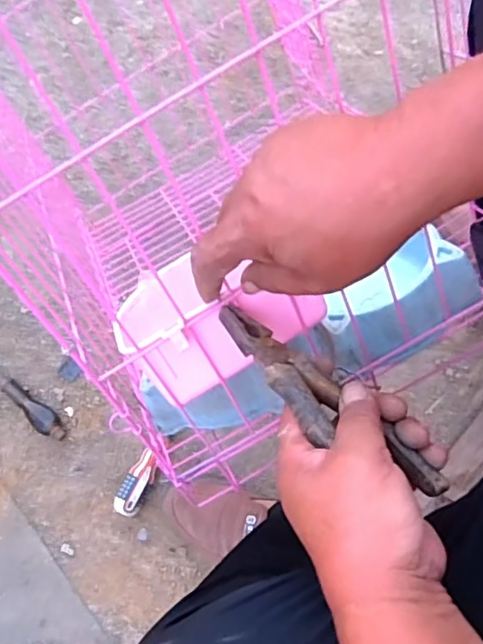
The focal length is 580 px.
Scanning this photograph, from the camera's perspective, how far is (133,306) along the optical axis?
1.453 ft

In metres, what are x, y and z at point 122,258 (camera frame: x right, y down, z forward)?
(-0.169, -0.087, 0.832)

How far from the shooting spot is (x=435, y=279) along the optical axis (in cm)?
43.8

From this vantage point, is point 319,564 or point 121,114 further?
point 121,114

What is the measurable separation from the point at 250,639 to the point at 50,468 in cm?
52.0

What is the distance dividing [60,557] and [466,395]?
583mm

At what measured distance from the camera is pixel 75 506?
0.745 meters

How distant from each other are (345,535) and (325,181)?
0.172 meters

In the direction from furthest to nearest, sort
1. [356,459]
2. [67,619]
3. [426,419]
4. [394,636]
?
[426,419] → [67,619] → [356,459] → [394,636]

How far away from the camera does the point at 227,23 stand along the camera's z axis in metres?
0.898

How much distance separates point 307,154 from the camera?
292mm

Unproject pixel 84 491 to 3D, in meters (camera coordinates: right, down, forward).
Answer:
(-0.211, 0.229, 0.752)

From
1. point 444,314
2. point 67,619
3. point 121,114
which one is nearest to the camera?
point 444,314

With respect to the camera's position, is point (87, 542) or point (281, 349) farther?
point (87, 542)

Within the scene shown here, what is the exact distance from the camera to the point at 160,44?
91.4 centimetres

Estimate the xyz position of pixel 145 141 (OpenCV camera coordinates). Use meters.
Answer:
(-0.140, -0.256, 0.870)

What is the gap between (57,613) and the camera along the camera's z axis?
0.707 m

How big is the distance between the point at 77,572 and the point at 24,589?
7.0 cm

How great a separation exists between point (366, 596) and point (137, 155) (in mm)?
736

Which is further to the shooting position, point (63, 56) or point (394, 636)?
point (63, 56)

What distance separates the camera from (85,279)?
2.661ft

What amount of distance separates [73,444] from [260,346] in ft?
1.626

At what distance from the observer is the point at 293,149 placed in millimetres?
298
